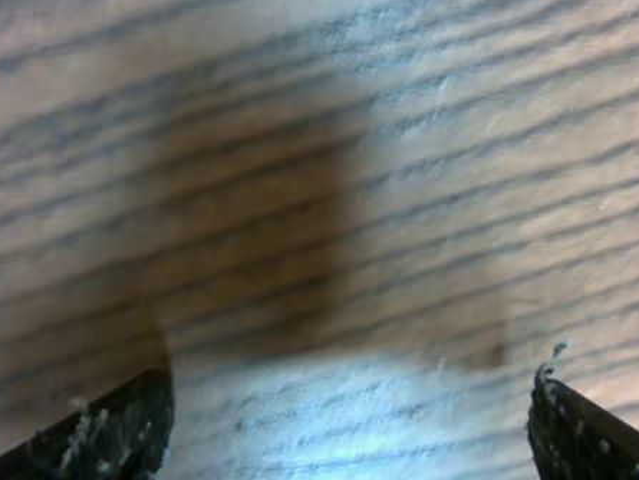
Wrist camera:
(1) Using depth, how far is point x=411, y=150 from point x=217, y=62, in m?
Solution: 0.040m.
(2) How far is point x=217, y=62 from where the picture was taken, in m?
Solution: 0.087m.
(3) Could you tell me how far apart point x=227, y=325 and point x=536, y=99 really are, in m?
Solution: 0.079m.
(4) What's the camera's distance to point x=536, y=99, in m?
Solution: 0.092m.
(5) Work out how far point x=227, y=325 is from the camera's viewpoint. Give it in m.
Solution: 0.098m.
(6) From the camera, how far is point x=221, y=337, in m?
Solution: 0.099m.
